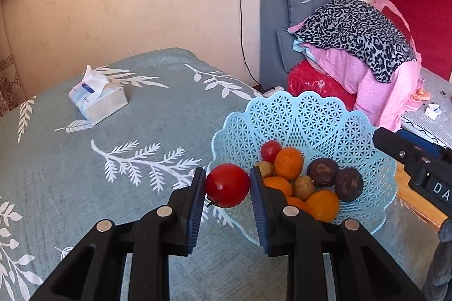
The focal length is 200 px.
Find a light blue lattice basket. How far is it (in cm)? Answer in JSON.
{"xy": [309, 122], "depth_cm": 27.7}
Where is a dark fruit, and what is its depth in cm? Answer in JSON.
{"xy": [349, 180], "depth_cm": 18.5}
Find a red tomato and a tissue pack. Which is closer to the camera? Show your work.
Red tomato: pixel (226, 182), depth ≈ 11.1 cm
Tissue pack: pixel (98, 97), depth ≈ 32.3 cm
Comparison: 11.1 < 32.3
Closer to the camera: red tomato
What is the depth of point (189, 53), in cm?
57.8
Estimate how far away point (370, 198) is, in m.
0.174
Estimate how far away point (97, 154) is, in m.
0.277
